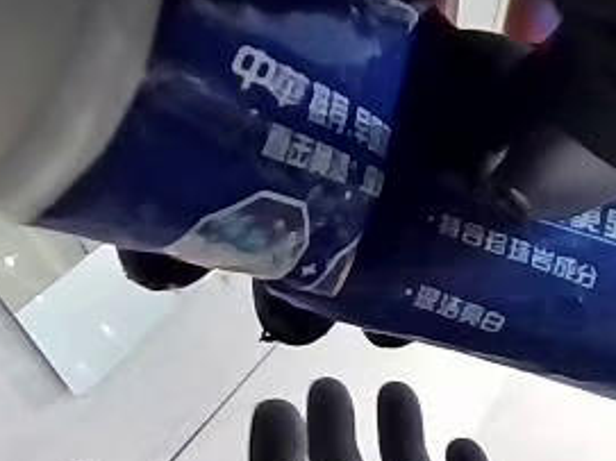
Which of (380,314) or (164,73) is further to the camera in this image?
(380,314)

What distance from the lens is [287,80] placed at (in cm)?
8.3

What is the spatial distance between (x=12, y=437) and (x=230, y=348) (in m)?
0.294

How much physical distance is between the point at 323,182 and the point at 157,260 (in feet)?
0.100

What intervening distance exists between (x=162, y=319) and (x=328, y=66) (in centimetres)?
80.2

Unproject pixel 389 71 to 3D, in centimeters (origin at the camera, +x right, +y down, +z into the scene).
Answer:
(1.1, -2.2, 9.0)

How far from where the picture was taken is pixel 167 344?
0.870 metres

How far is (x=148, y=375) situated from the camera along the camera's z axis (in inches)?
33.98

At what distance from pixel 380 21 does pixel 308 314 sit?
0.163 ft

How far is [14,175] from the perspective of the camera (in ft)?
0.245

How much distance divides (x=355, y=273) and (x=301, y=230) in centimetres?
1.3

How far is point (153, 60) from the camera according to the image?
7.7 centimetres

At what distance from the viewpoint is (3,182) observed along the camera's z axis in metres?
0.075

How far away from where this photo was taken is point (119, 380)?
83.1 cm

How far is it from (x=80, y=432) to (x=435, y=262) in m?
0.784

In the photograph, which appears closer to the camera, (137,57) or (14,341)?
(137,57)

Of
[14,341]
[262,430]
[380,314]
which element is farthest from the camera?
[14,341]

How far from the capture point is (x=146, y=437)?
2.902ft

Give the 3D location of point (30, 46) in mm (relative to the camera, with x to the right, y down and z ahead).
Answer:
(-27, -18, 70)

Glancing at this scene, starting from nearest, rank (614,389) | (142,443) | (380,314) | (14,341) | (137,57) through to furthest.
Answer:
(137,57) < (380,314) < (614,389) < (14,341) < (142,443)

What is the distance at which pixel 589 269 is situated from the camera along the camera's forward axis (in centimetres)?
10.7

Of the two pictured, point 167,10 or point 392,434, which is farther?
point 392,434

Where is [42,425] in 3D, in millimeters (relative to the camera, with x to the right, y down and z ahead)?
(-274, 203, 766)
